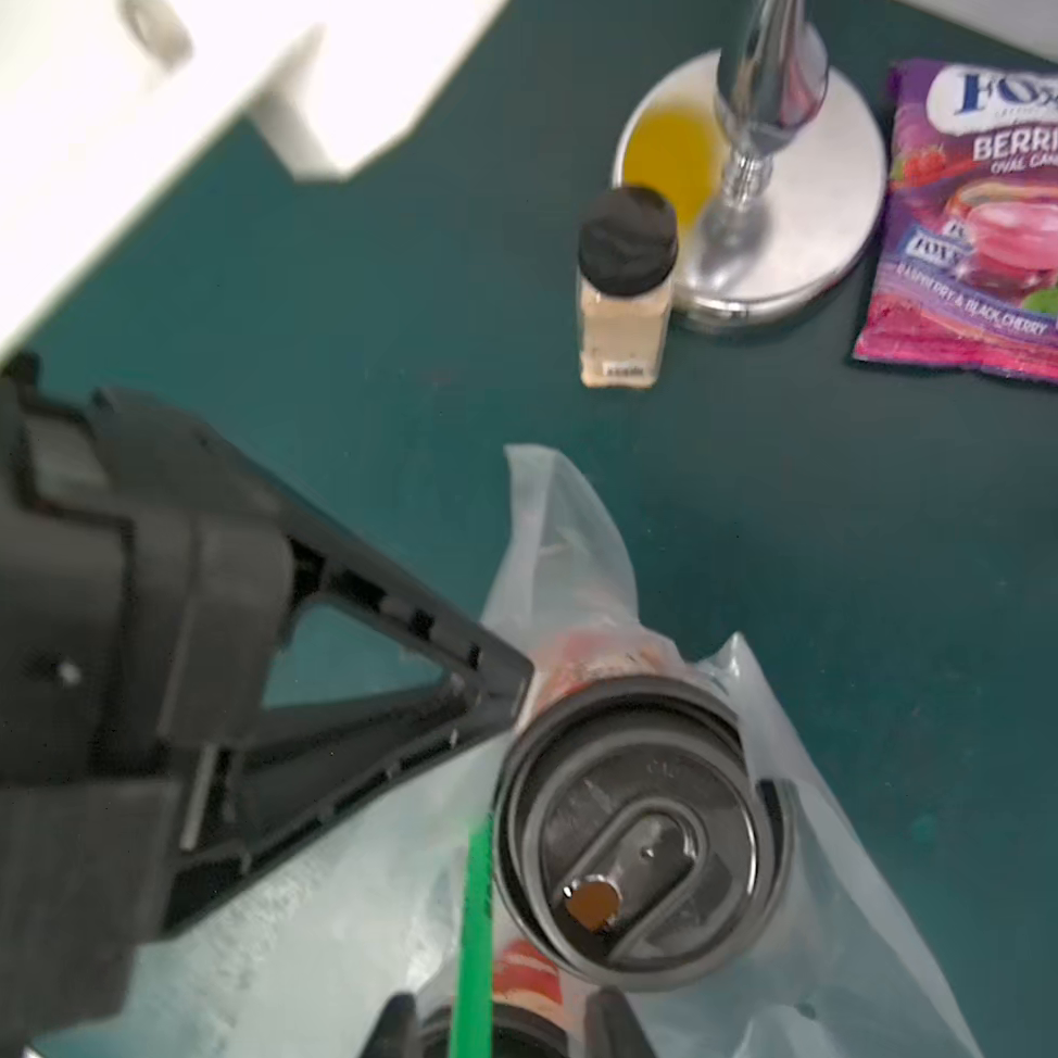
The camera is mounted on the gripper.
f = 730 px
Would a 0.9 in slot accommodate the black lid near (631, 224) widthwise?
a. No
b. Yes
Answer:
a.
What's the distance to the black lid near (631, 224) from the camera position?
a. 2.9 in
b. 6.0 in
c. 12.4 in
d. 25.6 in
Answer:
c.
